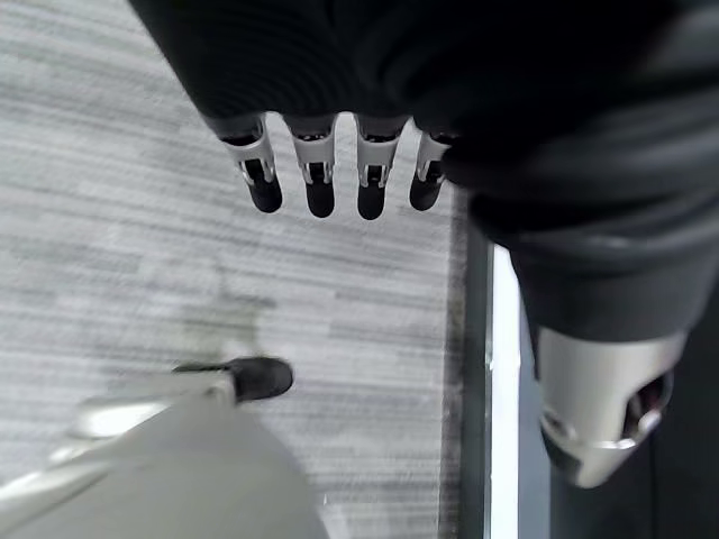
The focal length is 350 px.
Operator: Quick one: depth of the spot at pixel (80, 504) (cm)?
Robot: 8.6
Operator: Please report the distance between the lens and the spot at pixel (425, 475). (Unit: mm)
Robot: 643
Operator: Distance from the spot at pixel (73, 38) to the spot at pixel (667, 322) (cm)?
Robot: 84.1
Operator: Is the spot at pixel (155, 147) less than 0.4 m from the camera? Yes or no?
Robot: No.
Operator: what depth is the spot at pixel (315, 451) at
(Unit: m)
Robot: 0.587
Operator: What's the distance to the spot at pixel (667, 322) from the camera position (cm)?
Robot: 5.3
